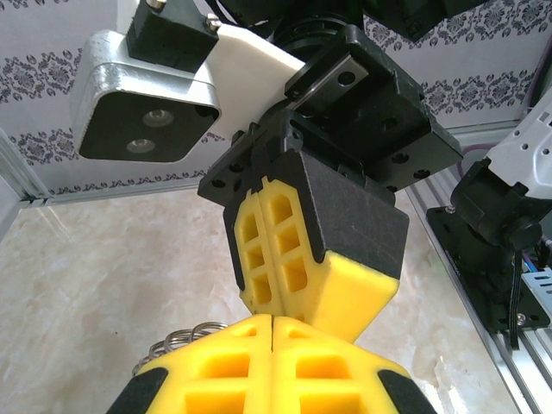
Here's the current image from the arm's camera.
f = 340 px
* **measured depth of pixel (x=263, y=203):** 124 millimeters.
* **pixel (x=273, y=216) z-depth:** 121 millimeters.
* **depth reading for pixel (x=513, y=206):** 335 millimeters.
